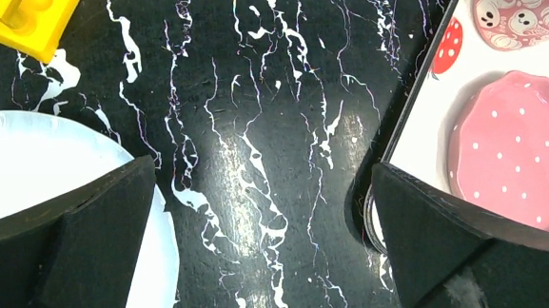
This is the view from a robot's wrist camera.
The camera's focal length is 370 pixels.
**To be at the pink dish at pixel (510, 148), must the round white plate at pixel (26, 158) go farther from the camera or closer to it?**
Farther.

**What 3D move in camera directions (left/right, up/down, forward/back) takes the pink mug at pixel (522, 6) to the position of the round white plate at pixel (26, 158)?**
Left by 39.8 cm, down by 13.3 cm and back by 10.5 cm.

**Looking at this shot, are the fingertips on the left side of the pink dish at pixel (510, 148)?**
Yes.

